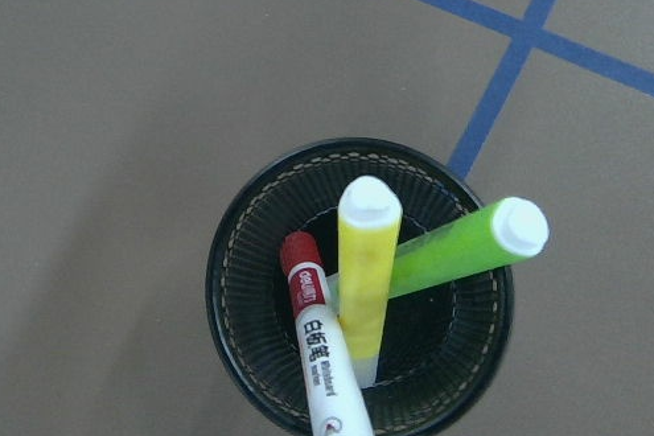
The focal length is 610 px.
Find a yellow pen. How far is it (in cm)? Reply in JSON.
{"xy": [369, 208], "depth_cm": 16.3}
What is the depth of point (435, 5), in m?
0.301
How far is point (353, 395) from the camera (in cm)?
17.2
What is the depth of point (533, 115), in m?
0.278
